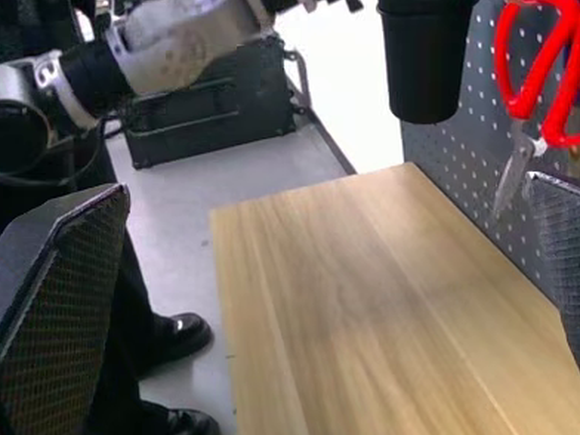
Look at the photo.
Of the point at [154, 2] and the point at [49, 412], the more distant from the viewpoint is the point at [154, 2].
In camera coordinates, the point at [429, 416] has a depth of 44 cm.
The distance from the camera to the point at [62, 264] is 7 cm.
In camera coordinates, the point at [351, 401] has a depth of 46 cm.
